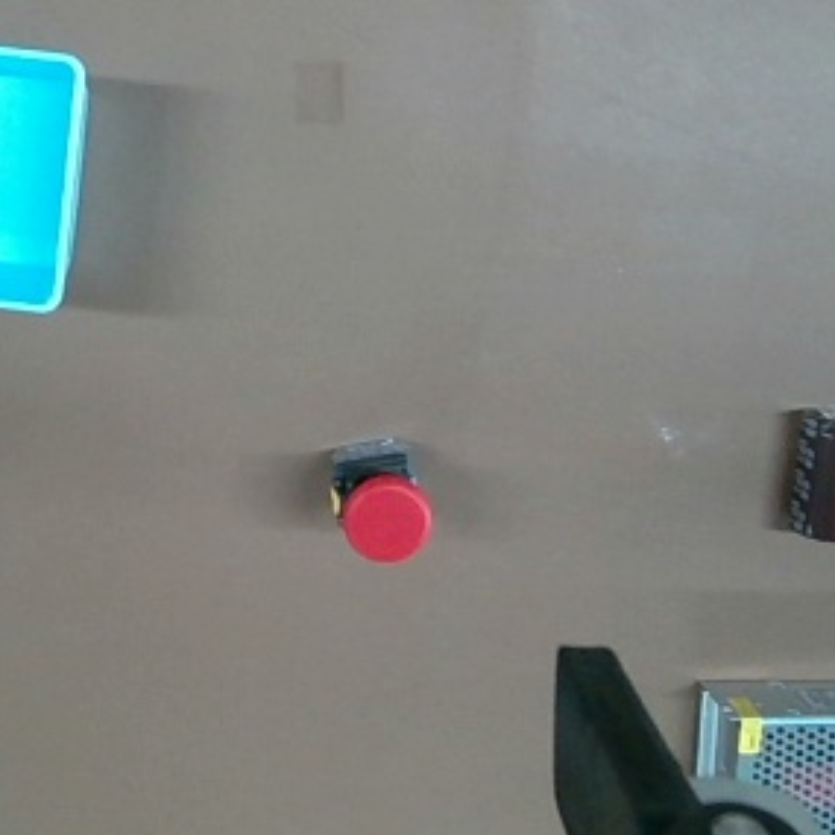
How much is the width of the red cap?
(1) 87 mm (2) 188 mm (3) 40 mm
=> (3)
